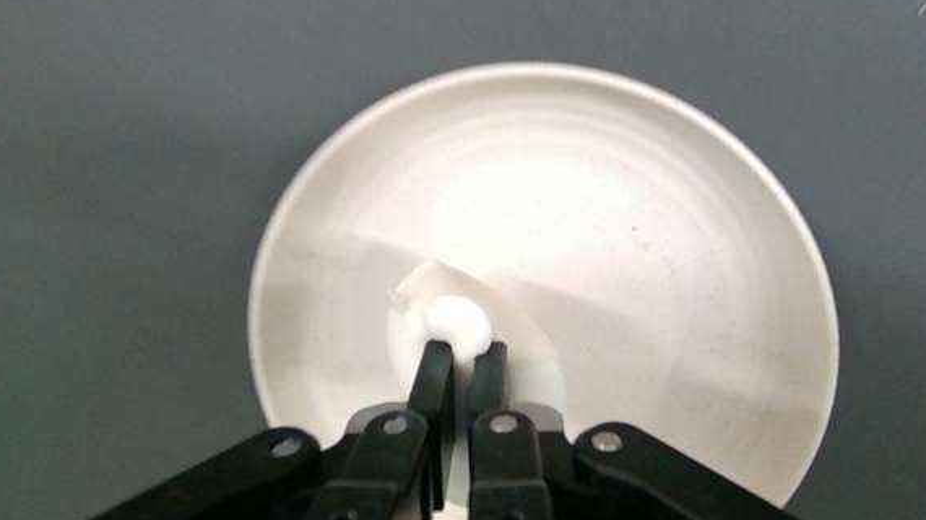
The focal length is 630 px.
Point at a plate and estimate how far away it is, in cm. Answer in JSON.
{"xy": [572, 186], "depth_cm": 22.4}
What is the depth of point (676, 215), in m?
0.222
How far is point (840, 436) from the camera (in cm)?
23.4
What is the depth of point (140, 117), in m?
0.241
